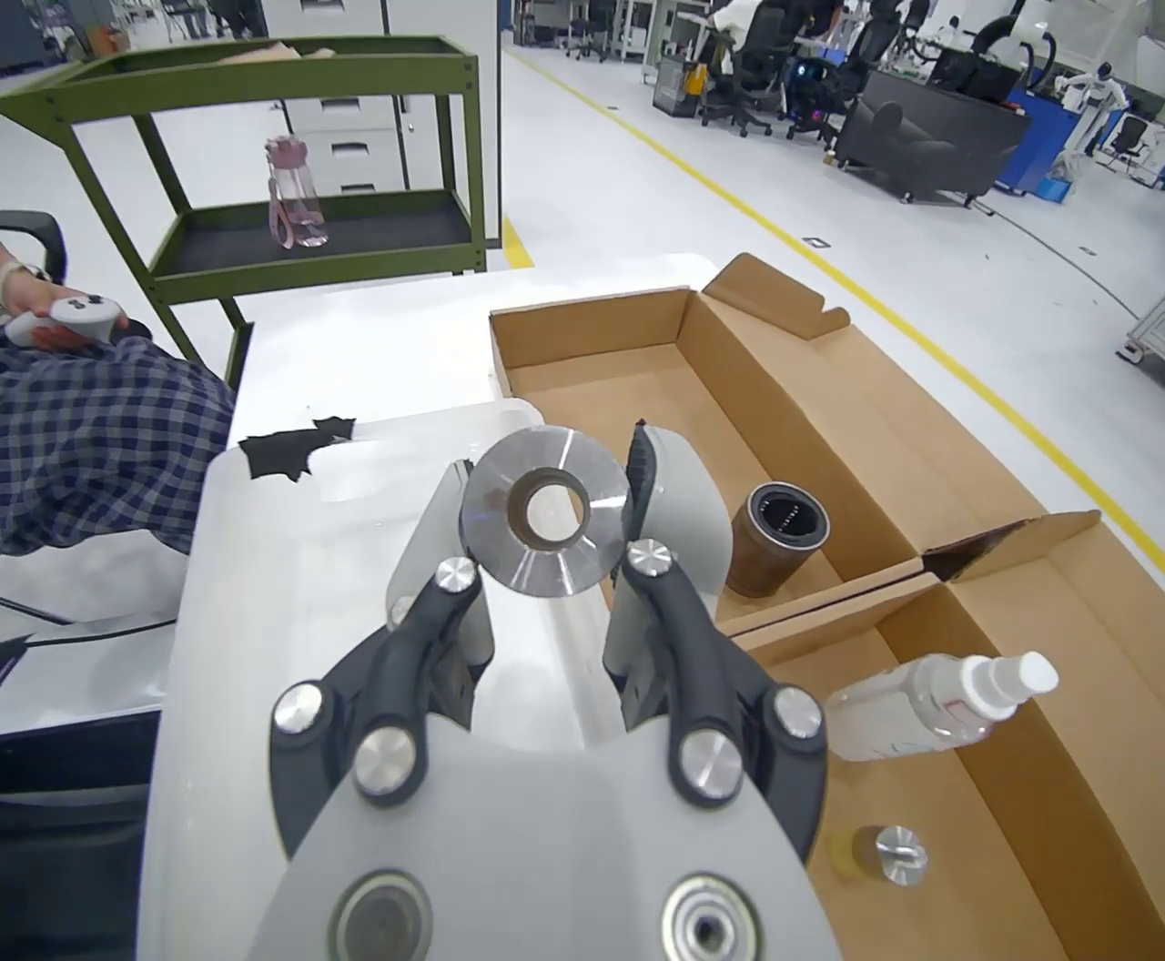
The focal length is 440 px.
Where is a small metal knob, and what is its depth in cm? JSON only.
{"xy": [889, 854], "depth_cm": 18.3}
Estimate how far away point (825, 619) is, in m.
0.235
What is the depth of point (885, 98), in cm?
279.0
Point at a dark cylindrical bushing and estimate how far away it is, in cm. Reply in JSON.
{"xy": [778, 536], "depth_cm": 26.2}
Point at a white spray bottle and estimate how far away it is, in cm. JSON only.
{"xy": [937, 706], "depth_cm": 17.6}
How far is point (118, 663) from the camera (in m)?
0.461
